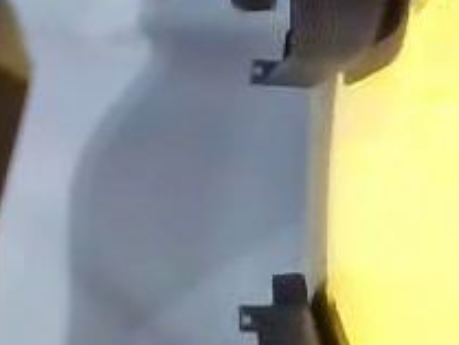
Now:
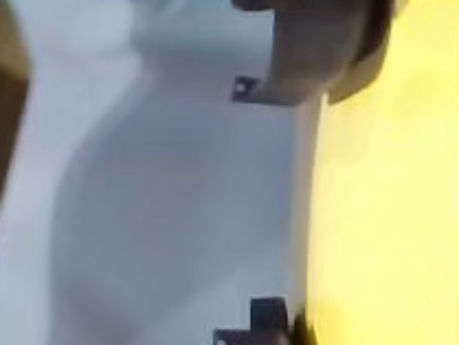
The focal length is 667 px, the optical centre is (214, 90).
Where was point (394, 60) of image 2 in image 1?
[413, 41]
